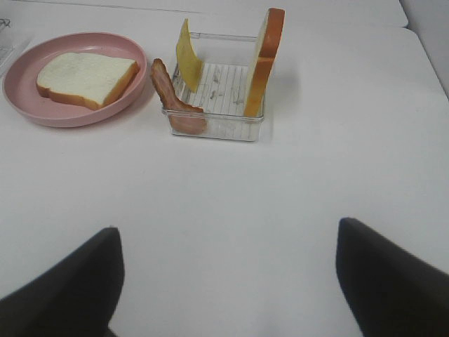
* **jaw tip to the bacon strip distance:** 35.2 cm
